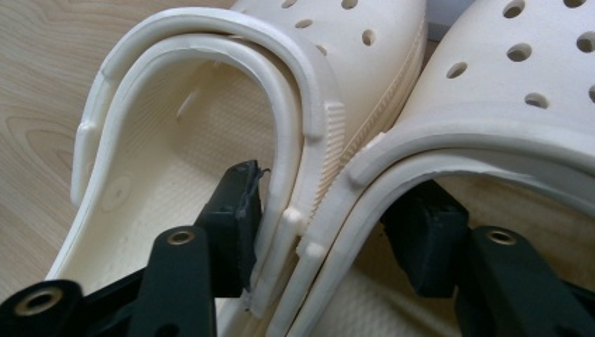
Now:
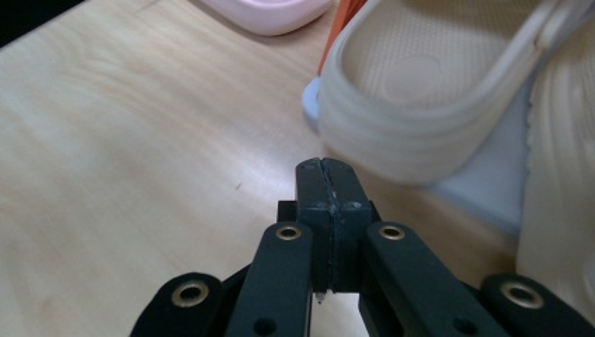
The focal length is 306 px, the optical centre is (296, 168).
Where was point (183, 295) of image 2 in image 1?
on the gripper
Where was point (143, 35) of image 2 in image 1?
out of view
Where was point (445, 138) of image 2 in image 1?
out of view
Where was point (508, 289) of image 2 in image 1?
on the gripper
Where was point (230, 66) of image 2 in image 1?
out of view
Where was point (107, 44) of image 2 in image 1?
out of view
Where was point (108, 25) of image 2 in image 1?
out of view
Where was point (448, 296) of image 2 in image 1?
on the gripper
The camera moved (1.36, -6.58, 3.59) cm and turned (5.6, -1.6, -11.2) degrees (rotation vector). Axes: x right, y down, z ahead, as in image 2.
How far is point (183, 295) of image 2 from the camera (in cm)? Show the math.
Match in image 1: it moves with the camera, so can't triangulate
Depth by eye: about 5.7 cm
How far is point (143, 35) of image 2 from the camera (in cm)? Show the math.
Match in image 1: out of view, so can't triangulate
Depth by eye: about 27.6 cm
